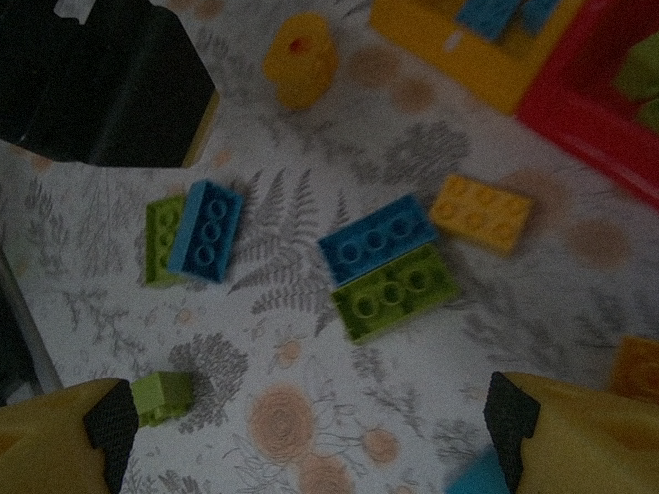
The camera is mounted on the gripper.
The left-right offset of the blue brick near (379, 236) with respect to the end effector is 4.4 cm right.
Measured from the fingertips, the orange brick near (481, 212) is 18.2 cm away.
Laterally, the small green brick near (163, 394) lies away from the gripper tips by 8.2 cm left.
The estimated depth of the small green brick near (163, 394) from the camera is 25.0 cm.
